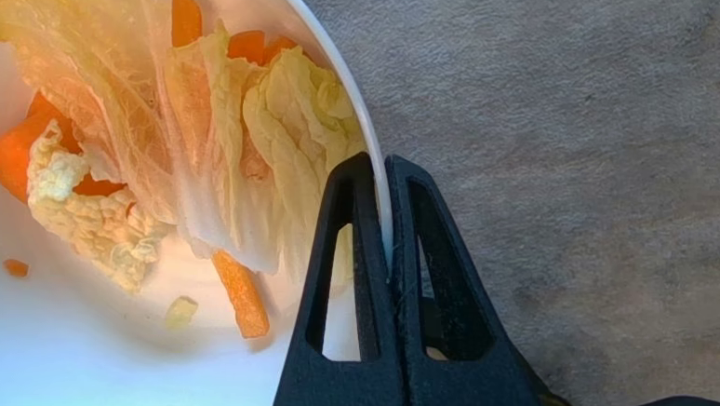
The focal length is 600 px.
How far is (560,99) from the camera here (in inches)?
27.38

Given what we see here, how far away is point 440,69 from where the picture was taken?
70.9 cm

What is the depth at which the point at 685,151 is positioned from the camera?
68.9cm

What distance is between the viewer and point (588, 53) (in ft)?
2.221

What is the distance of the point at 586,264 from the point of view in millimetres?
746

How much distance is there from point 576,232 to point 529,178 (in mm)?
88

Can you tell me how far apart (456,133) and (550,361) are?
325 mm

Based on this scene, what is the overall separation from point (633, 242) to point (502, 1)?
1.065 ft

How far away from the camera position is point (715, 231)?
2.328ft

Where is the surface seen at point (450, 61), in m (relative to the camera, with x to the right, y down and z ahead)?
(0.106, -0.165, 0.704)

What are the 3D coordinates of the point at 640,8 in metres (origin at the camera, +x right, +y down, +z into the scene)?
(0.303, -0.210, 0.655)

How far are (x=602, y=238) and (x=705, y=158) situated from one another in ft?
0.468

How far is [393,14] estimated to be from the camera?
0.700 m

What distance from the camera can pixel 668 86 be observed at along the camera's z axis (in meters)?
0.673
